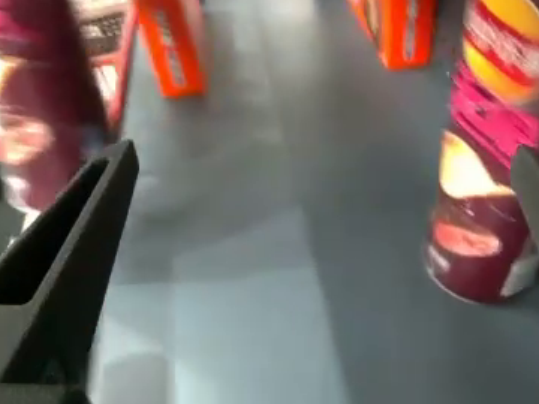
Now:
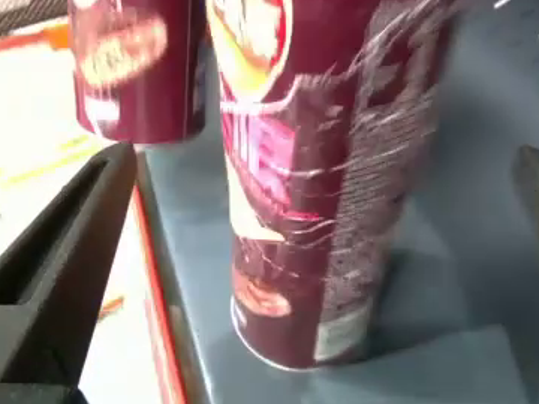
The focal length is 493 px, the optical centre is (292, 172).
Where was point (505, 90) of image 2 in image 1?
hidden
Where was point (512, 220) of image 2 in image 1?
[422, 296]
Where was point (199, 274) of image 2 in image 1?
[142, 305]
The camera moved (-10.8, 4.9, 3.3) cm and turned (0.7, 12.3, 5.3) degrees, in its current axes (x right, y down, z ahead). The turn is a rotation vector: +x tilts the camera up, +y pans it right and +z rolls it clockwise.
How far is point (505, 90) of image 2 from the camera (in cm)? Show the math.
In image 1: hidden, so can't triangulate
Depth ≈ 39.2 cm
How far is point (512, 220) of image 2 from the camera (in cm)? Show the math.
In image 1: (422, 296)
Lens distortion: small
With the camera's turn undone = (422, 296) rotated by (-0.7, -12.3, -5.3) degrees = (324, 291)
Parallax in x = 324 - 512 = -188 px
Pixels from centre = 324 - 292 = 32 px
Depth = (focal length × move right - pixels from centre × move ahead) / parallax = (493 × (-10.8) - 32 × 3.3) / (-188) = (-5324.4 - 105.6) / (-188) = -5430 / (-188) = 28.9 cm
